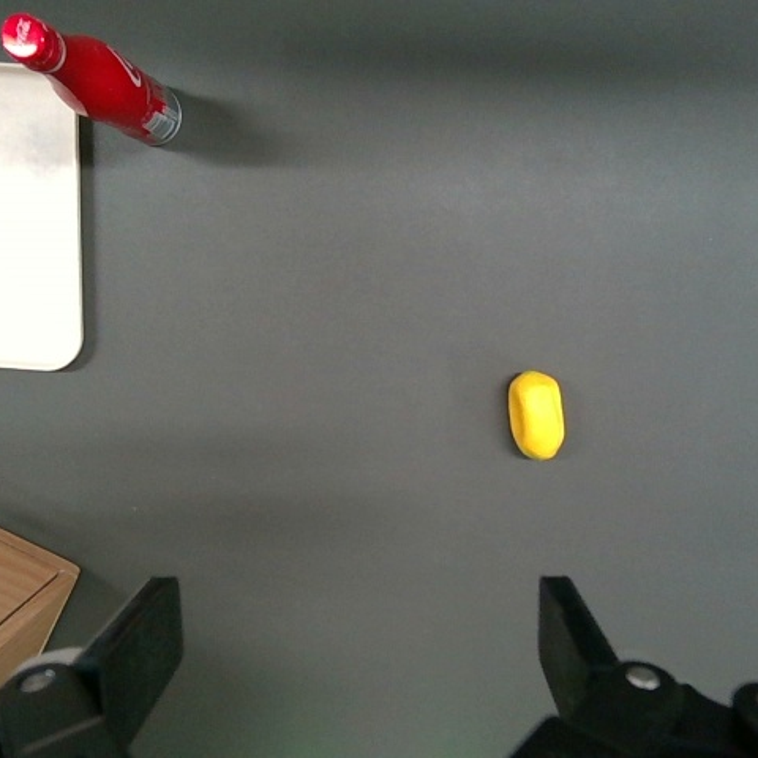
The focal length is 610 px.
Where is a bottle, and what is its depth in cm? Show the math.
Location: (90, 75)
Edge pixels: (70, 105), (111, 49)
Size in the image = sqrt((111 - 70)**2 + (105 - 49)**2) = 69 px
True size ~ 4.8 cm
Distance from the camera = focal length * true size / size in the image = 610 * 4.8 / 69 = 42.4 cm
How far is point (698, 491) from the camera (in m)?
0.597
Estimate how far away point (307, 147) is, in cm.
53.6
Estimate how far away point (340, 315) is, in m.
0.562
